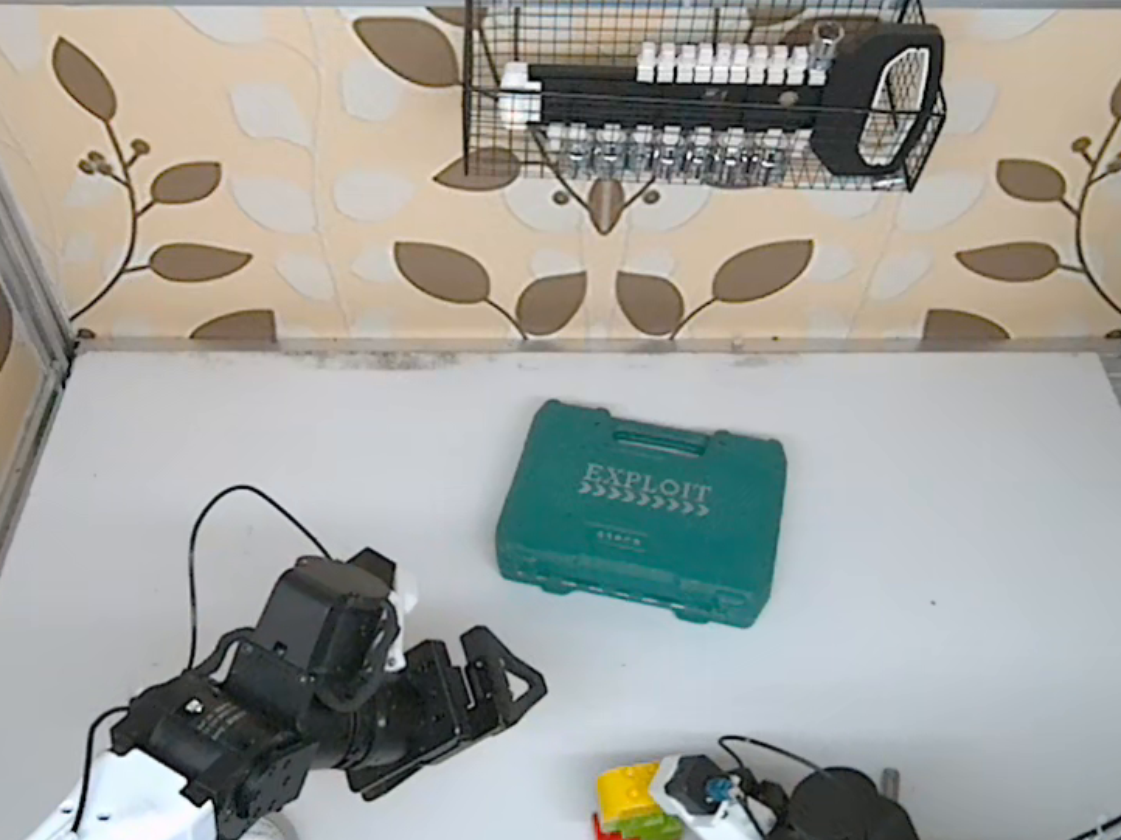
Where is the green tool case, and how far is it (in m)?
(690, 522), 1.032 m
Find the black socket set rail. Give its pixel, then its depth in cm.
(864, 97), 85.2 cm
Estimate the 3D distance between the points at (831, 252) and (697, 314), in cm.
15.3
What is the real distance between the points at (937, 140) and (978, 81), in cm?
21.9
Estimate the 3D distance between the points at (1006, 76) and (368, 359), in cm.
67.4
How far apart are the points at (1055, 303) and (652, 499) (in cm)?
51.9
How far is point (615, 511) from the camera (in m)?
1.034
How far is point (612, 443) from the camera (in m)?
1.102
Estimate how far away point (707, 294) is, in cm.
122.4
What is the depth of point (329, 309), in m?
1.232
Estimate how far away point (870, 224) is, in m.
1.142
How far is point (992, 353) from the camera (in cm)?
123.5
